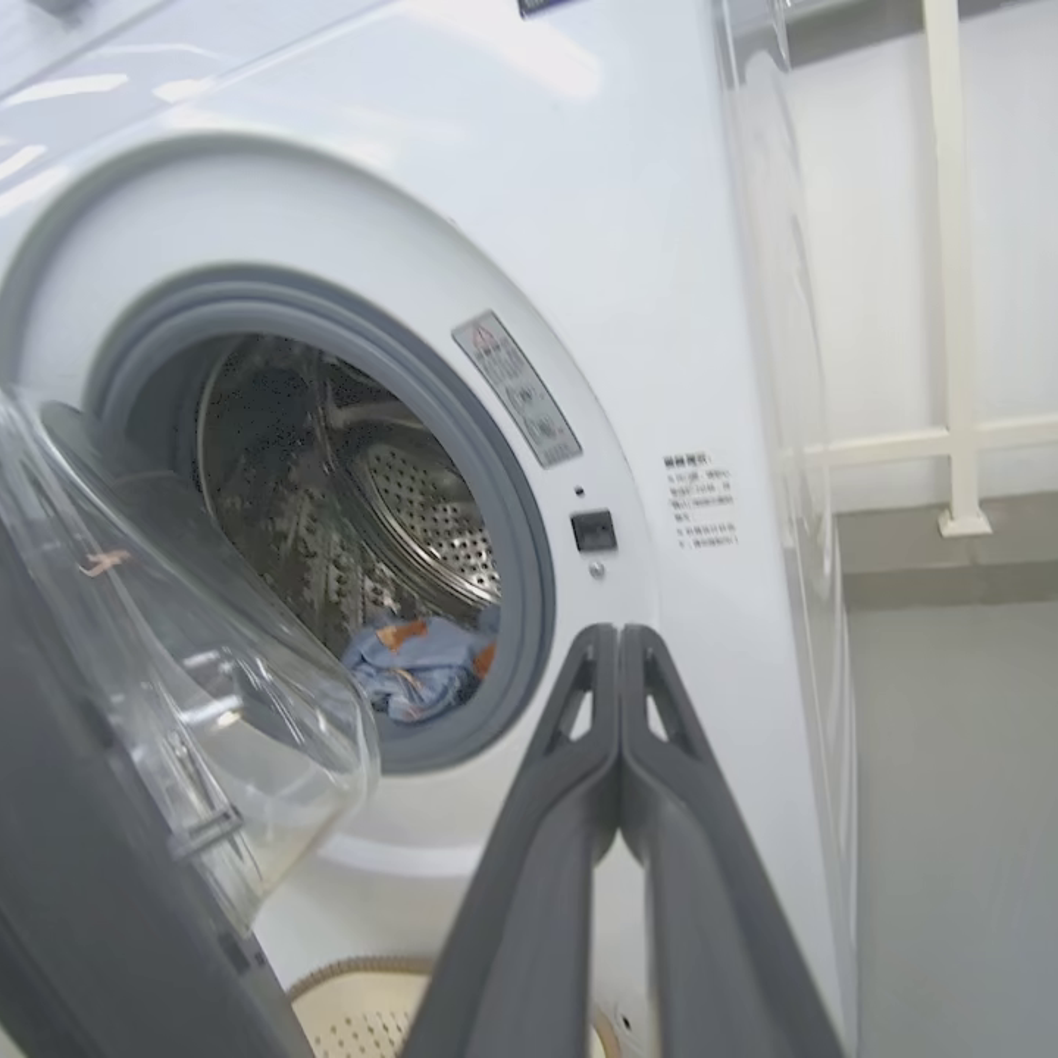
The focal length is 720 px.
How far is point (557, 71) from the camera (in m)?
0.285
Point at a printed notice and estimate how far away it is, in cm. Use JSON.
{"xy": [697, 479], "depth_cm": 32.8}
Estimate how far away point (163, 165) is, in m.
0.362
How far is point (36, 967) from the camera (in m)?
0.148
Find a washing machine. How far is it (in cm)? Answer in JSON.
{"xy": [274, 225], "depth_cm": 35.8}
